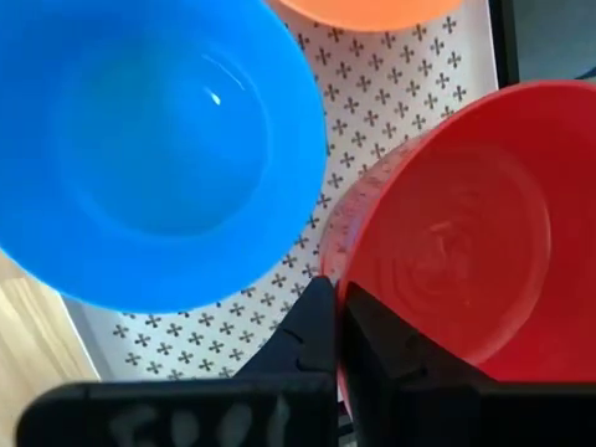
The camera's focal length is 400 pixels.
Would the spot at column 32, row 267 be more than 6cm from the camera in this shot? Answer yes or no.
yes

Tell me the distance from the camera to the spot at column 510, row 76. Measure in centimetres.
20.6

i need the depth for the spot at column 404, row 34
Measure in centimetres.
18.9

